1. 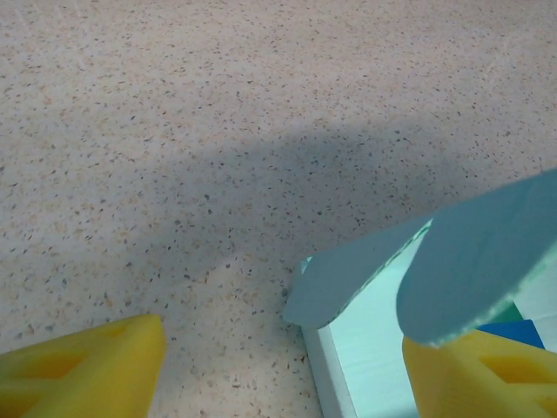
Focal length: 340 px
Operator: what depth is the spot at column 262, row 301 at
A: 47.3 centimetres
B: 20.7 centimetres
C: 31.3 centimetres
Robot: B
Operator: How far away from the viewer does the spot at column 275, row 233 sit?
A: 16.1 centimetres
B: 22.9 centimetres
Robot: B
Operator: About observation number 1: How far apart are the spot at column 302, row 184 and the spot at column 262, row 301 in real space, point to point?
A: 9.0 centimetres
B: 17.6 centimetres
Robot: A
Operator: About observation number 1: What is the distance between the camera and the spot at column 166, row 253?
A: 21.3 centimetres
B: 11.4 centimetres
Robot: A
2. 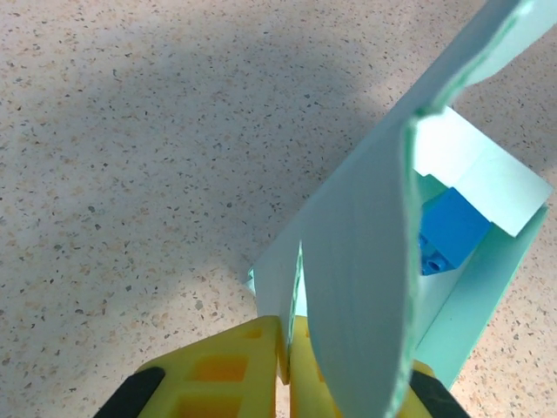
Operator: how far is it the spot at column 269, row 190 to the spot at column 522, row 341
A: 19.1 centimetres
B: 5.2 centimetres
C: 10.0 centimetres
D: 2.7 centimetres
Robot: A
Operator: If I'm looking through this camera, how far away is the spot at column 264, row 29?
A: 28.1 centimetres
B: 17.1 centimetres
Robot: A
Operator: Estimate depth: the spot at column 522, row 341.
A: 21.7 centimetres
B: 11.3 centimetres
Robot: A
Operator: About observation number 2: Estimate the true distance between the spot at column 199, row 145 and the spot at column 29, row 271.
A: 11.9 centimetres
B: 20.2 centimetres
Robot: A
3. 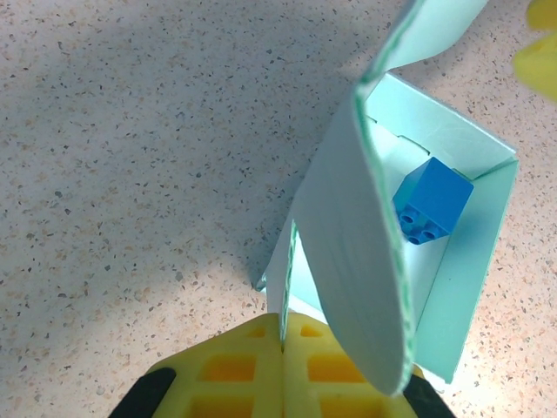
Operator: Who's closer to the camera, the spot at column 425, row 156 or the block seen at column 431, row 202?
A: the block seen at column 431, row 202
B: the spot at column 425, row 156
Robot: A
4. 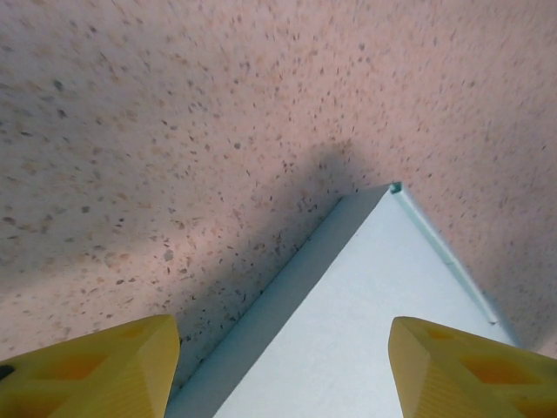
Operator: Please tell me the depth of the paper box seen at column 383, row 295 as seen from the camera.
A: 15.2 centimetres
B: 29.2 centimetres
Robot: A
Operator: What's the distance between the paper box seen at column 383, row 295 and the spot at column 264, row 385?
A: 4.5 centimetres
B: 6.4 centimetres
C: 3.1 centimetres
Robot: B
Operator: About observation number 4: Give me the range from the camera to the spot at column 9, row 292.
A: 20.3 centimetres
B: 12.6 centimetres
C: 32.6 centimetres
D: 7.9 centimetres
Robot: B
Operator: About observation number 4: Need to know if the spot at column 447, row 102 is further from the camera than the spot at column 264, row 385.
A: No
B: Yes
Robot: B
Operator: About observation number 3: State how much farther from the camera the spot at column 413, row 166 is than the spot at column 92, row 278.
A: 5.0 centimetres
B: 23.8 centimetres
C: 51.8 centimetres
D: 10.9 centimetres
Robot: A
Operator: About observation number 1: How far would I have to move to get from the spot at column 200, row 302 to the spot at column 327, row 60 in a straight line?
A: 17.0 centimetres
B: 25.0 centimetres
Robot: B
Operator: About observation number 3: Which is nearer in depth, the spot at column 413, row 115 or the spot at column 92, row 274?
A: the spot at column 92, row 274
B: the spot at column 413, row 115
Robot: A
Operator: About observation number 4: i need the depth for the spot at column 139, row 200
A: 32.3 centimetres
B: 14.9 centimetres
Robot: B
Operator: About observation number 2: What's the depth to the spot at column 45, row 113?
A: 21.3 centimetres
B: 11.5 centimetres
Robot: A
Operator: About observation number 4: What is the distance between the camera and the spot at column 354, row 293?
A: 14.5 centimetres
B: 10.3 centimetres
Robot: A
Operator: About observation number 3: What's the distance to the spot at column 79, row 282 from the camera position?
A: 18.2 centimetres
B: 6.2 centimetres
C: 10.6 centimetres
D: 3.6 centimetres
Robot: A
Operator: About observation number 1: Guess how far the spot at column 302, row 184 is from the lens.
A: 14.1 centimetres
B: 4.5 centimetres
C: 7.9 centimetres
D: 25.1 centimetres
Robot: D
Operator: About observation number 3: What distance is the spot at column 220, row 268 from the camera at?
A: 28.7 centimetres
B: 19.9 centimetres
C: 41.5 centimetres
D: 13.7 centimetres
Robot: B
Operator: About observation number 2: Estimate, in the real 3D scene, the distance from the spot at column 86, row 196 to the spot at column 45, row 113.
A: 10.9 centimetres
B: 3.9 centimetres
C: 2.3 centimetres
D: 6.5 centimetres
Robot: D
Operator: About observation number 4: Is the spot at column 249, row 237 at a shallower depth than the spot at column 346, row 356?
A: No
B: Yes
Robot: A
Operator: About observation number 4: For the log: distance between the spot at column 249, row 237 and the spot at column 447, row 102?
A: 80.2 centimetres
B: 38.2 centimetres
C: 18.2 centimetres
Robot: C
